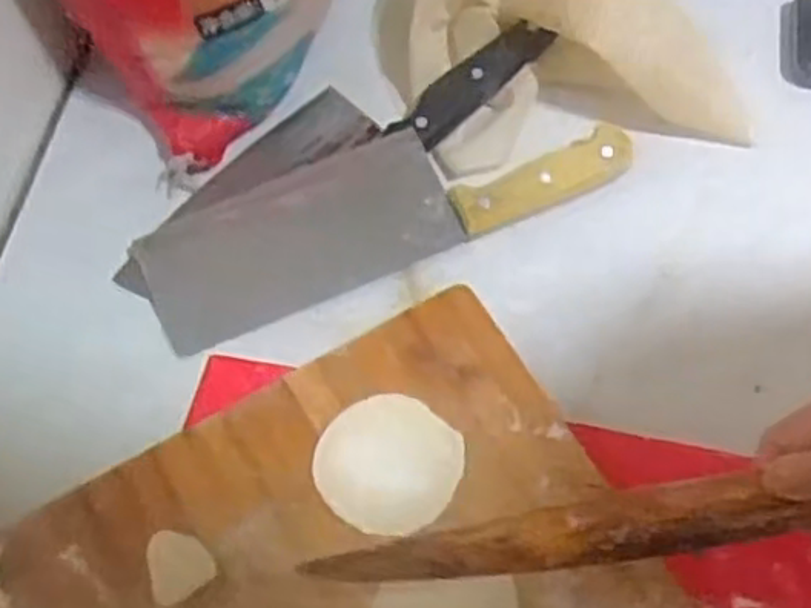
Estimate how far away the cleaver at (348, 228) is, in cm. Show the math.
Edges: (153, 313), (611, 127)
Physical size: about 29.1 cm
Apparent size = sqrt((611 - 153)^2 + (313 - 127)^2) = 494 px
Focal length: about 960 px
Depth = focal length * physical size / apparent size = 960 * 29.1 / 494 = 56.6 cm
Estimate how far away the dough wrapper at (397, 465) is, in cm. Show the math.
Edges: (310, 465), (465, 465)
Physical size: about 7.8 cm
Apparent size = 465 - 310 = 155 px
Depth = focal length * physical size / apparent size = 960 * 7.8 / 155 = 48.3 cm
